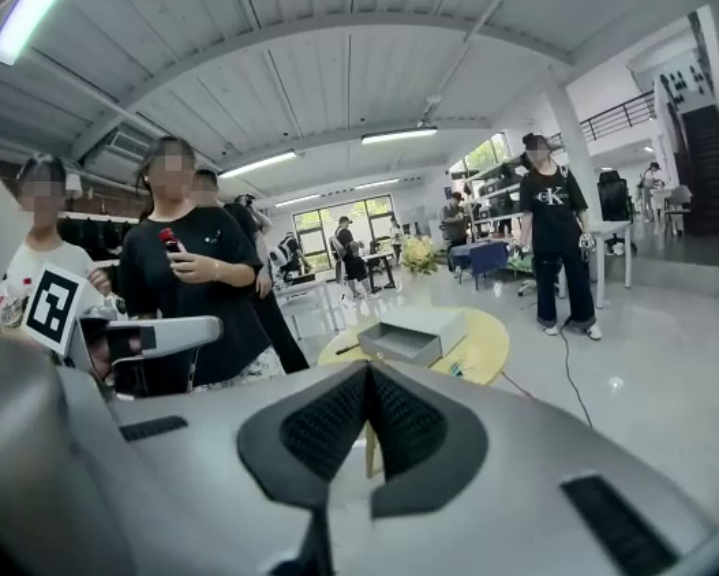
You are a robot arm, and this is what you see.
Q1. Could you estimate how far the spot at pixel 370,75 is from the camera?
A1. 156.5 centimetres from the camera.

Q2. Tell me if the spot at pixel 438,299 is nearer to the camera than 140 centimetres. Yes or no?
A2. No.

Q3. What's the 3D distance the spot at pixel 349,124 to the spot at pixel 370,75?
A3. Approximately 104.4 centimetres.

